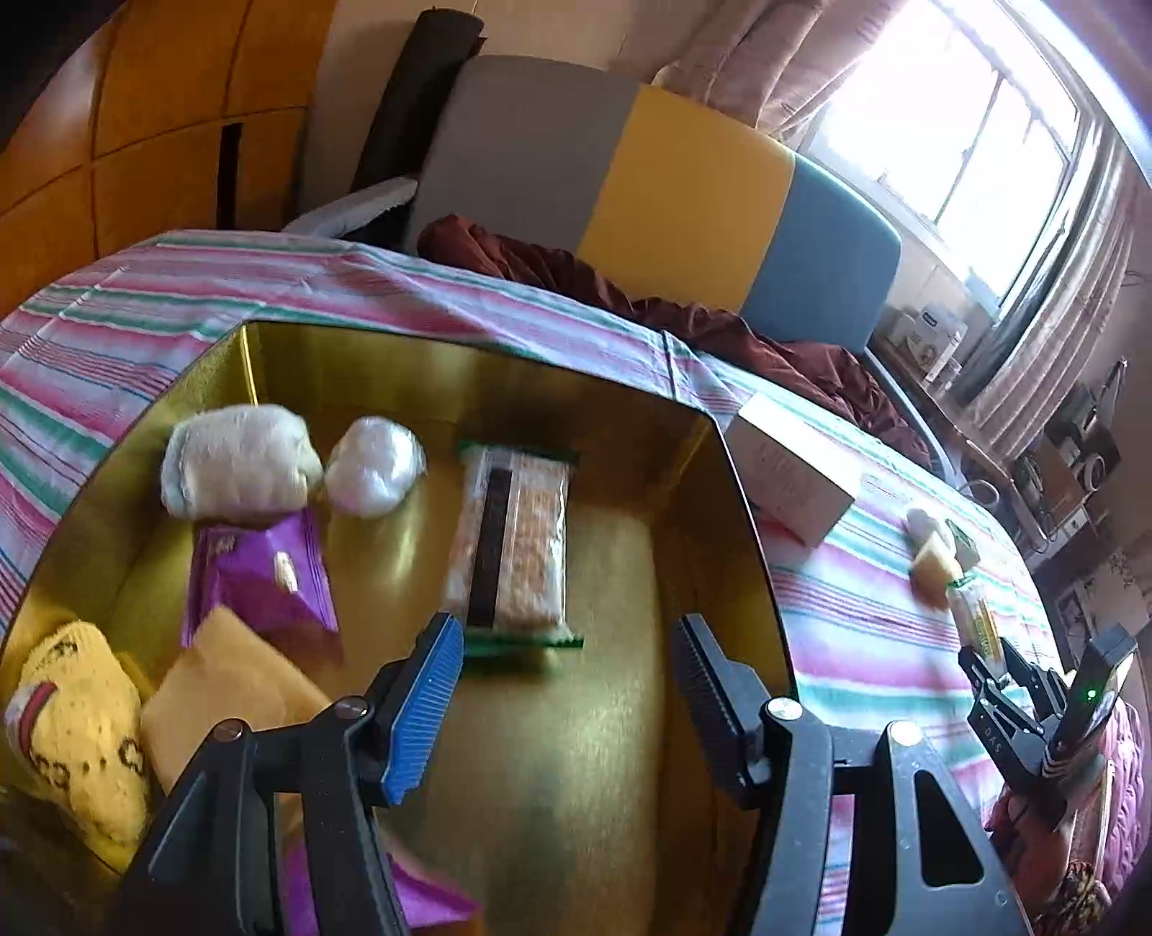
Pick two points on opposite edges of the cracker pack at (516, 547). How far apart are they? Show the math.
Actual span: about 4.7 cm
Edges: (450, 551), (566, 545)
Span in pixels = sqrt((566 - 450)^2 + (551 - 545)^2) = 116 px
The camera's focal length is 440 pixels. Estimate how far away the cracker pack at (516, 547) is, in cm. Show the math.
Depth = focal length * actual span / span in pixels = 440 * 4.7 / 116 = 17.8 cm
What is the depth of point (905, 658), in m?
0.234
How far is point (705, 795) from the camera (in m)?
0.146
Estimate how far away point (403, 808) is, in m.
0.116
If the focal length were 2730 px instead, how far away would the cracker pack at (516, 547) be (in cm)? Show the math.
Depth = focal length * actual span / span in pixels = 2730 * 4.7 / 116 = 110.6 cm
